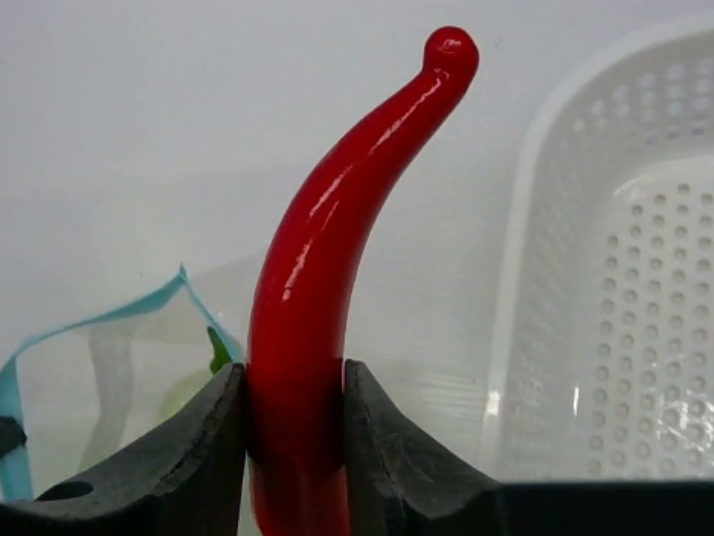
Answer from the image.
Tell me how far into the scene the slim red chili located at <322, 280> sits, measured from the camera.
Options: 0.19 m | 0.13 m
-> 0.13 m
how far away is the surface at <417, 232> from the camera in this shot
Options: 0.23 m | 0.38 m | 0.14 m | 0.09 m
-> 0.38 m
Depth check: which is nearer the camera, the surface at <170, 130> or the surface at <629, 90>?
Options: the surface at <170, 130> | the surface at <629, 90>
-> the surface at <629, 90>
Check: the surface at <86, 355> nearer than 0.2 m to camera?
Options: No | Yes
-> No
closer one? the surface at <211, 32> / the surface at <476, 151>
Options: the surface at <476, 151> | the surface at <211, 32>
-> the surface at <476, 151>
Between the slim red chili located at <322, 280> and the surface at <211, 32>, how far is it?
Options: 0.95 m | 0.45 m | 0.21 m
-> 0.45 m
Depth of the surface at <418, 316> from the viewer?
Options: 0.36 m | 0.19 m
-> 0.36 m
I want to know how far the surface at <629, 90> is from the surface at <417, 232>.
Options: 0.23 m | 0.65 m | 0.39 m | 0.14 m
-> 0.14 m
